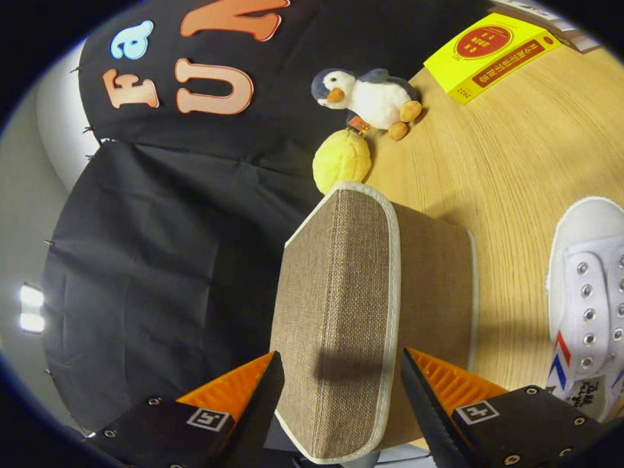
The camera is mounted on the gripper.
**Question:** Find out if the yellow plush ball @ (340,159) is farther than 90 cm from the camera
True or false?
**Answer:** false

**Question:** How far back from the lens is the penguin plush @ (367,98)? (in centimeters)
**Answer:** around 39.2 cm

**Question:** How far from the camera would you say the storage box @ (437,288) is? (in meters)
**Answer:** around 0.187 m

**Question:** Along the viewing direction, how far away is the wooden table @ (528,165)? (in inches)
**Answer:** around 7.0 in

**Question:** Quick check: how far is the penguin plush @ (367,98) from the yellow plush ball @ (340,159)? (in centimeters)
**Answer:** around 16.2 cm

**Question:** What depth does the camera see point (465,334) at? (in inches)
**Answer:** around 7.3 in

